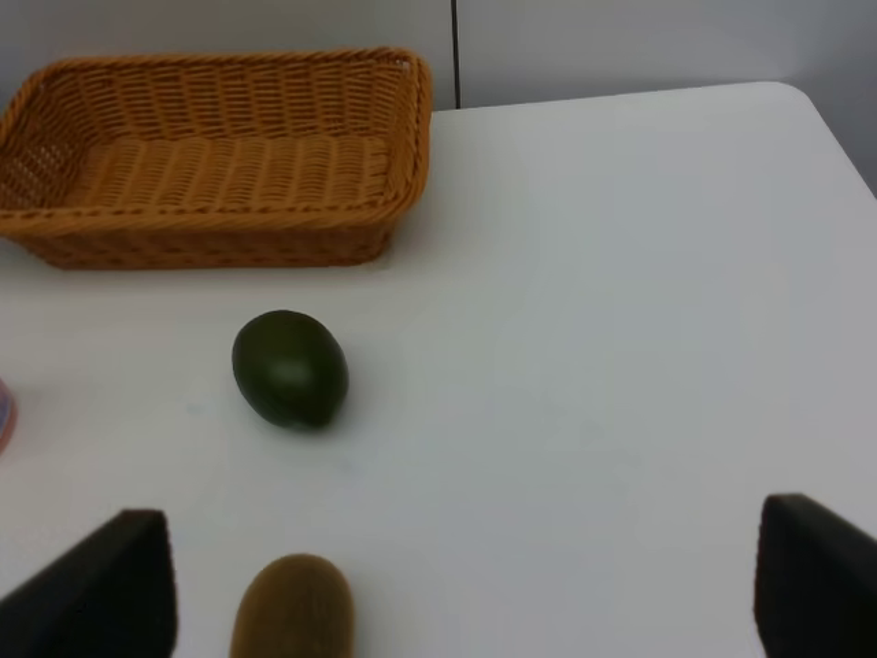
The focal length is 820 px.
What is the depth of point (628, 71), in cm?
70.4
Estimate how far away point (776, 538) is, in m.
0.112
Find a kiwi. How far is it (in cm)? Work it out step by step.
Location: (293, 610)
Opposite edges: (240, 605), (354, 605)
Span in the image = 354 - 240 = 114 px
Physical span ≈ 4.9 cm
Depth = focal length * physical span / span in the image = 820 * 4.9 / 114 = 35.2 cm
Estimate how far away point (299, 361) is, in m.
0.431
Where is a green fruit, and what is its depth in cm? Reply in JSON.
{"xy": [287, 368], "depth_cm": 43.0}
